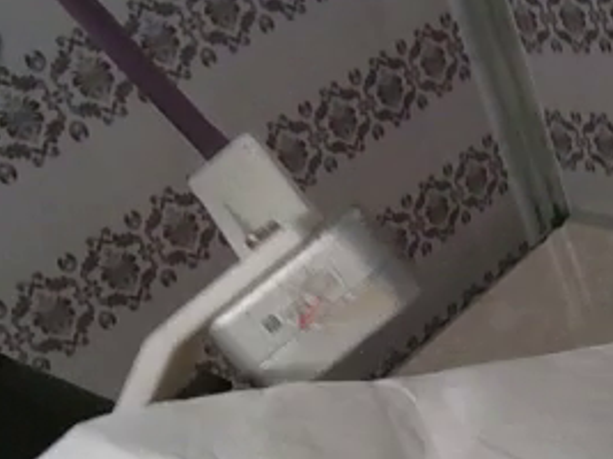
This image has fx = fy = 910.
Compare the depth of point <76, 352> and point <221, 320>; which is closer to the camera?
[A] point <221, 320> [B] point <76, 352>
[A] point <221, 320>
Compare the depth of point <262, 260> and point <244, 175>; which is closer to the camera?
[A] point <262, 260> [B] point <244, 175>
[A] point <262, 260>
Compare the depth of point <258, 102> and point <295, 354>; which is closer to the camera?
[A] point <295, 354> [B] point <258, 102>
[A] point <295, 354>
How far are point <262, 260> and point <53, 345> from each other?
[A] 56.6 centimetres [B] 89.3 centimetres [C] 140.8 centimetres
[A] 56.6 centimetres
Distance from camera to point <53, 345>: does it exceed 110 centimetres?
[A] No [B] Yes
[A] No
